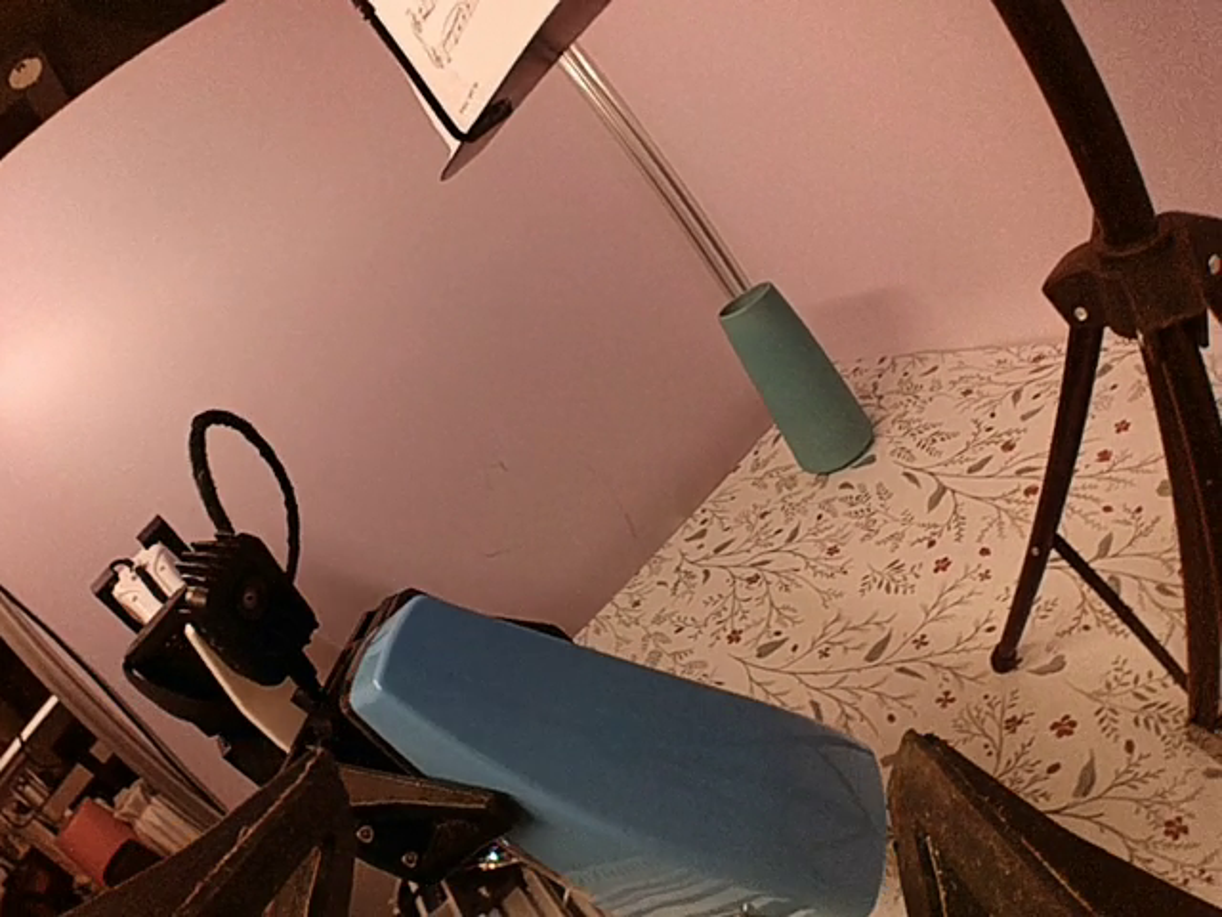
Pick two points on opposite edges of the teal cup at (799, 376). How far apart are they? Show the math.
Real size ≈ 8.4 cm
Edge pixels: (762, 399), (827, 359)
Size in the image = √((827 − 762)² + (399 − 359)²) = 76 px
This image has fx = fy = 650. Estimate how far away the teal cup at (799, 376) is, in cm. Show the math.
Depth = focal length × real size / size in the image = 650 × 8.4 / 76 = 71.8 cm
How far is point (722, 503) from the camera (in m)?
0.82
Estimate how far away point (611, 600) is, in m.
0.80
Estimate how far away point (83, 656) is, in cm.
56.4
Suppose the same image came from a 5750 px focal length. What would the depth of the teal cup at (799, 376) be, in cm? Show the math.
Depth = focal length × real size / size in the image = 5750 × 8.4 / 76 = 635.5 cm
